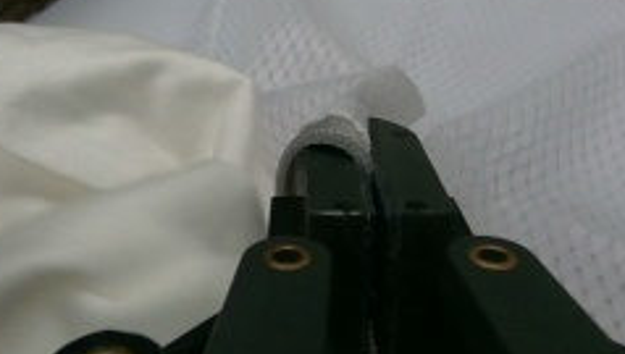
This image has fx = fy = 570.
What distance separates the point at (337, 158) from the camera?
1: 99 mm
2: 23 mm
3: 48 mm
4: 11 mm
1: 99 mm

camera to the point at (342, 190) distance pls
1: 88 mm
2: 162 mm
1: 88 mm

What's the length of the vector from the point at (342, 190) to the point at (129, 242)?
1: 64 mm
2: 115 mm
1: 64 mm

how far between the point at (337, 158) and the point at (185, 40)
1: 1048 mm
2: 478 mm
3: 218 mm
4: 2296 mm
3: 218 mm

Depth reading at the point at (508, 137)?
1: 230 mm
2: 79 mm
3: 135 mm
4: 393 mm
1: 230 mm

